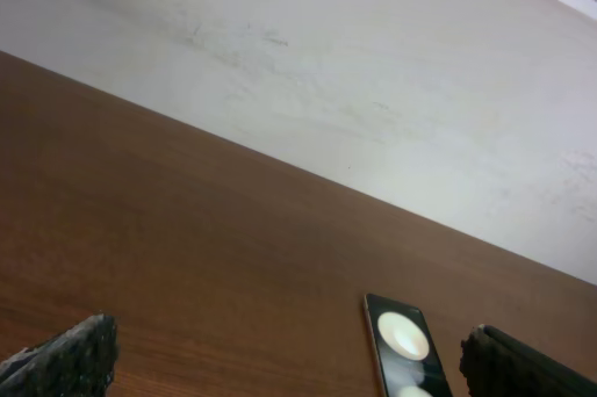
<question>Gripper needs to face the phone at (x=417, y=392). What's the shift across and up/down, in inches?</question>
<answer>Approximately 4.1 in to the right and 8.4 in down.</answer>
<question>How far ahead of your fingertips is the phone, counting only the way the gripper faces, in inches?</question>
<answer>About 5.9 in along the axis.</answer>
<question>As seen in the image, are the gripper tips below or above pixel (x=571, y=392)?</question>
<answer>The gripper tips appear above pixel (x=571, y=392) in the image.</answer>
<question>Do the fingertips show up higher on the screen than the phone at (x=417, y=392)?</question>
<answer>Yes.</answer>
